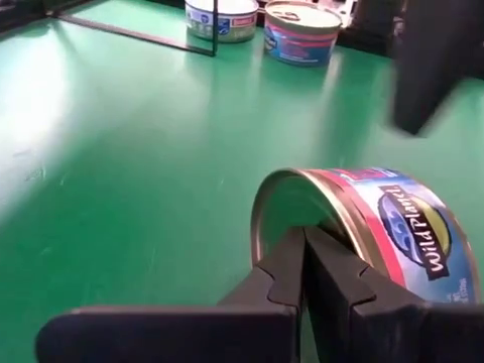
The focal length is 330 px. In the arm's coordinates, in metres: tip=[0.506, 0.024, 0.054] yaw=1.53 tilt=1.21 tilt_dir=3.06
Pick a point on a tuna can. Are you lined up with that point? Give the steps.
Tuna can: pixel (375, 208)
Where the gripper would land, going straight down: (306, 241)
Error right in the image ~ 0.016 m
Error up in the image ~ -0.003 m
Image right, in the arm's axes = (cos(yaw), sin(yaw)) = (cos(1.53), sin(1.53)) = (0.041, 0.999)
Image up, in the arm's axes = (-sin(yaw), cos(yaw)) = (-0.999, 0.041)
Move = error right * image right + error up * image up = 0.016 * (0.041, 0.999) + (-0.003) * (-0.999, 0.041) = (0.004, 0.016) m
Goal = tip + move = (0.506, 0.024) + (0.004, 0.016) = (0.510, 0.040) m
Distance to move = sqrt(0.004**2 + 0.016**2) = 0.016 m
Lined up (within 0.02 m)? 0.016 < 0.02, so yes
